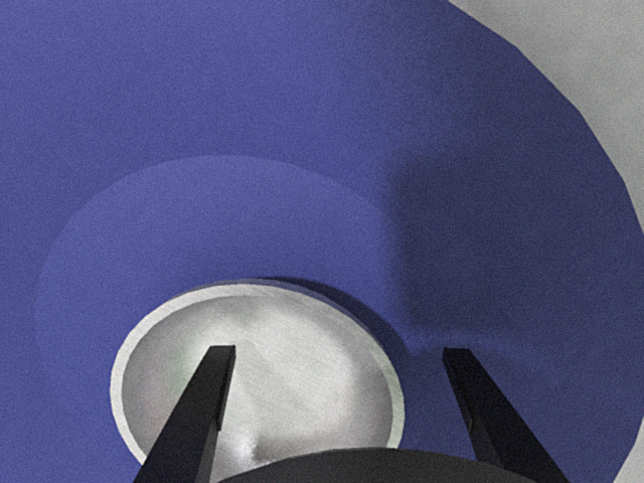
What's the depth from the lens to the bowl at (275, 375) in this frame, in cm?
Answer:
I'd estimate 15.7 centimetres.
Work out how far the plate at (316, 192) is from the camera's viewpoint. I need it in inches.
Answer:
5.4 inches, roughly.
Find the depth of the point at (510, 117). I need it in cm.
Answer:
11.2 centimetres from the camera.
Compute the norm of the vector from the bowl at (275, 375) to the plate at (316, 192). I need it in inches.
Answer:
Roughly 2.3 inches.
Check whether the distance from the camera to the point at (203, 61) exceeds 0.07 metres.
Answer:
yes
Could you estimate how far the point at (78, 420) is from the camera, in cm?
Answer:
Maybe 17.4 centimetres.
